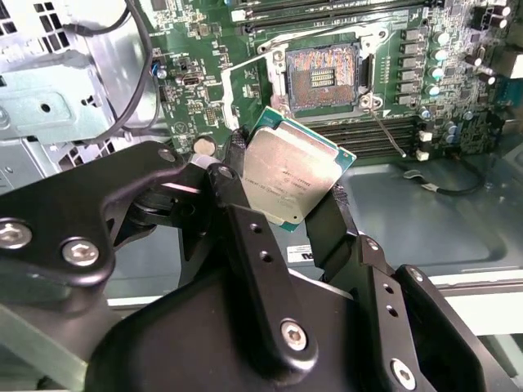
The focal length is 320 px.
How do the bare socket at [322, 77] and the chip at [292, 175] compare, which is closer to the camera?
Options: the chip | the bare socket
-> the chip
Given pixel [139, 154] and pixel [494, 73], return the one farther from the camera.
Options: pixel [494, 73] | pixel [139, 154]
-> pixel [494, 73]
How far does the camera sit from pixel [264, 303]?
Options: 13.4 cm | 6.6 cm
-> 6.6 cm
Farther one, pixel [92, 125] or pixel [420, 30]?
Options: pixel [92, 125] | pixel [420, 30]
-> pixel [420, 30]
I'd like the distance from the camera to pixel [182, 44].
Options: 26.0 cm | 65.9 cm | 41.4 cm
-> 26.0 cm
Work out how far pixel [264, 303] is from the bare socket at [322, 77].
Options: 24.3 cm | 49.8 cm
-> 24.3 cm
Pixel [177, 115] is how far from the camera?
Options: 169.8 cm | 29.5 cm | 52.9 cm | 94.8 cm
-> 29.5 cm
